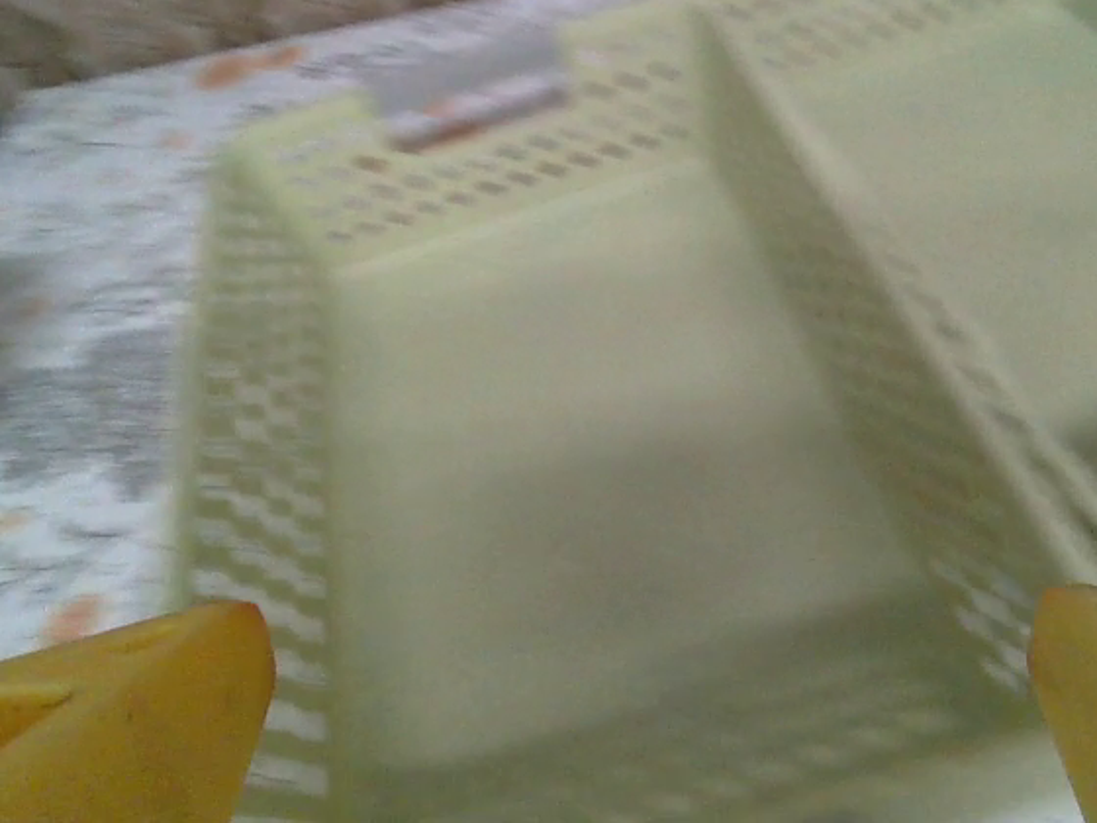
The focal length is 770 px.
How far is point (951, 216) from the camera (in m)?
0.325
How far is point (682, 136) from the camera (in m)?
0.357
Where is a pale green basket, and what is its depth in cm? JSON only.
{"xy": [428, 328], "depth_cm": 33.4}
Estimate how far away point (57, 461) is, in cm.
32.6
